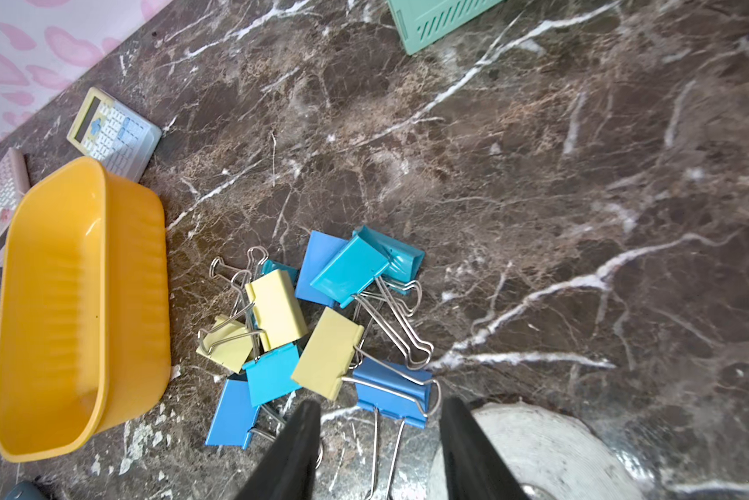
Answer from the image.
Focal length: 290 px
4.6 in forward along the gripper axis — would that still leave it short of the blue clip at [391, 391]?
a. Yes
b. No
b
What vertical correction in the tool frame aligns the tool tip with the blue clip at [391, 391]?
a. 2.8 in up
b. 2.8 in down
b
